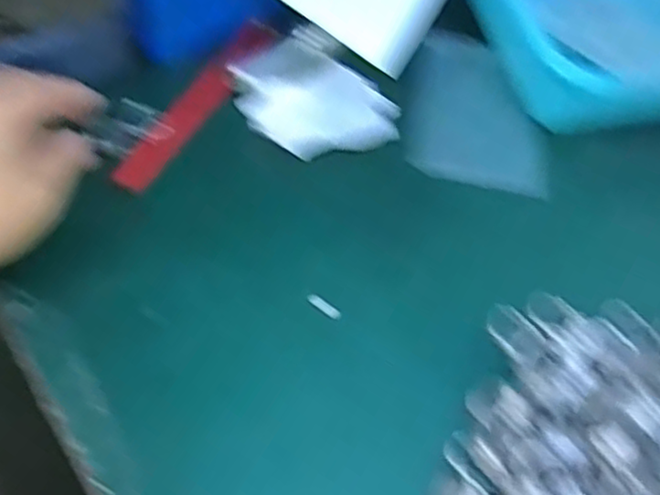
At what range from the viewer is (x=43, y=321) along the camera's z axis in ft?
1.149

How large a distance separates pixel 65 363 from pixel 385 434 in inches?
6.76

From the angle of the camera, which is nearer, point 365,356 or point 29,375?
point 29,375

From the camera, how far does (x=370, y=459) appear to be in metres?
0.376

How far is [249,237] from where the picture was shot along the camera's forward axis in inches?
15.34

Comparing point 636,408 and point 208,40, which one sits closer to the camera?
point 636,408

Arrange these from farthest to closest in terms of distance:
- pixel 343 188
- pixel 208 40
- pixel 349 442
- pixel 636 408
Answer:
1. pixel 208 40
2. pixel 343 188
3. pixel 349 442
4. pixel 636 408

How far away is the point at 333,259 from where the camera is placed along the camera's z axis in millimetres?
392

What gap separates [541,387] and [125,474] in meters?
0.207

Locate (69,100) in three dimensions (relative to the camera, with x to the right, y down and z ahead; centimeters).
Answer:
(-13.3, -7.5, 35.4)

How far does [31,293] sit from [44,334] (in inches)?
0.92

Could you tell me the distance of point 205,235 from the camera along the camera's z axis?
0.387 meters

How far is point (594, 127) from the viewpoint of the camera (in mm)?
463

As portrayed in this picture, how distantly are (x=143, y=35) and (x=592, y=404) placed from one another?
0.328 meters

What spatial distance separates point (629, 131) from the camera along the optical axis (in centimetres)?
46.4

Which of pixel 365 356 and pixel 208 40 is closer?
pixel 365 356

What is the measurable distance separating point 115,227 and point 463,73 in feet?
0.825

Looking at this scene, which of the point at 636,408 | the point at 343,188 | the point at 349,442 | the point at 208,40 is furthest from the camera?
the point at 208,40

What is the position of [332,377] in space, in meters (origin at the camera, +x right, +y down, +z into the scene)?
(0.001, 0.071, 0.378)

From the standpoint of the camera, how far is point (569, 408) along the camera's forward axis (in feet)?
1.127

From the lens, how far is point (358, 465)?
37.3cm

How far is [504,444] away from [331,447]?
9.3 centimetres

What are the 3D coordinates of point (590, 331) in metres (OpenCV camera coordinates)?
(0.138, 0.044, 0.368)
